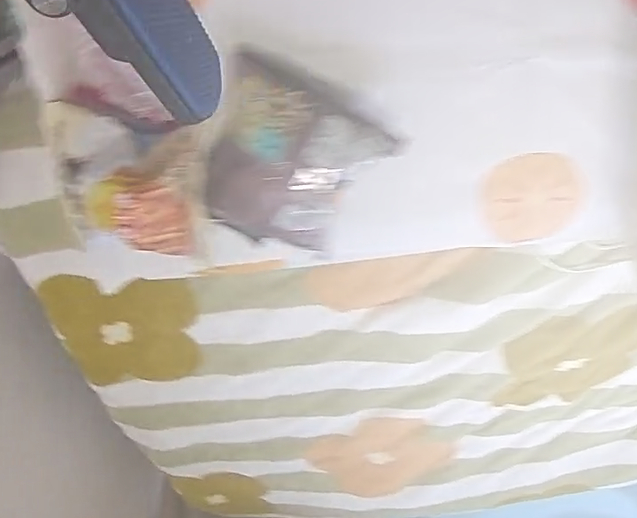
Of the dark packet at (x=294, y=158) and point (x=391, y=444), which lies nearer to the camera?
dark packet at (x=294, y=158)
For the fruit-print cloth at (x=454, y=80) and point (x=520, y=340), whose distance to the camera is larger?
point (x=520, y=340)
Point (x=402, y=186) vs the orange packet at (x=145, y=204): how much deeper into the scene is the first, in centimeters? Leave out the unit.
7
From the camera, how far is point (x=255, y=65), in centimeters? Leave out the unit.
32
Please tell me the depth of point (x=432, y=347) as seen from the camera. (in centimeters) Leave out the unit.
78
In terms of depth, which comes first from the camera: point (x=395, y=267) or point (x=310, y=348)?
point (x=395, y=267)
